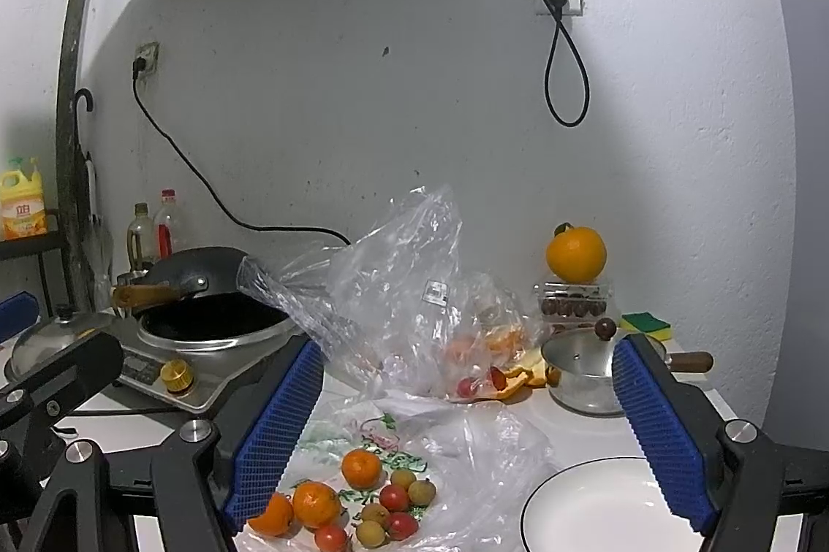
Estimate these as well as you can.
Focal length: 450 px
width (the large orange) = 0.096 meters.
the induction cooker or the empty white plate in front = The empty white plate.
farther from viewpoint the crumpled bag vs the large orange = The large orange.
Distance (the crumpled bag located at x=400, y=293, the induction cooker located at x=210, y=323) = 0.293 meters.
